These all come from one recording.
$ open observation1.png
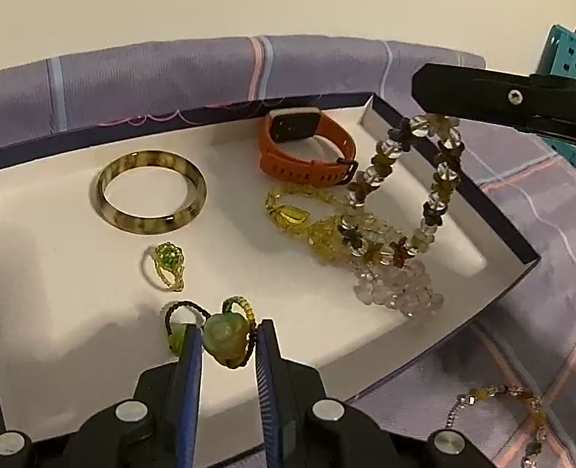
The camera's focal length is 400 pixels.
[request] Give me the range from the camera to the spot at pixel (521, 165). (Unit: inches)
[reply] 14.6 inches
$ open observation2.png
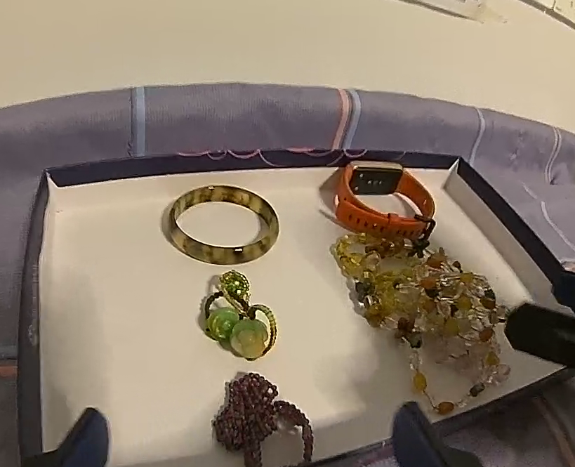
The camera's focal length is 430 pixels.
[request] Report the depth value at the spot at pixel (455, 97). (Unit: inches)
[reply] 16.2 inches
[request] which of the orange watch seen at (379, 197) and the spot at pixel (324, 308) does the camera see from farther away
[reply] The orange watch seen at (379, 197)
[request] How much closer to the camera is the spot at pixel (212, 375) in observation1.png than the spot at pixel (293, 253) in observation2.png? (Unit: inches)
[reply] 3.2 inches
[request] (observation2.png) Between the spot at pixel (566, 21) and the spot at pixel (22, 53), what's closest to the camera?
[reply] The spot at pixel (22, 53)
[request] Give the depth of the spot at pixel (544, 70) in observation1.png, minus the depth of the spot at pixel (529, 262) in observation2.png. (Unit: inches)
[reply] 17.7 inches
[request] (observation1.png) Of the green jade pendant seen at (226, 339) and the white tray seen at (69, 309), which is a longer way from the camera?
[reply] The white tray
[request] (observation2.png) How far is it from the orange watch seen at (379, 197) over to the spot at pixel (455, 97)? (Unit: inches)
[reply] 7.8 inches
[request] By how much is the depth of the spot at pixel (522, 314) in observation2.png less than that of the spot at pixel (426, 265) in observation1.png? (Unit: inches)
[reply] 3.6 inches
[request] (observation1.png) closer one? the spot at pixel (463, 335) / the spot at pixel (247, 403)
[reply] The spot at pixel (247, 403)
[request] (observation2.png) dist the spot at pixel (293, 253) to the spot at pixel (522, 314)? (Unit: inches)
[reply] 5.1 inches
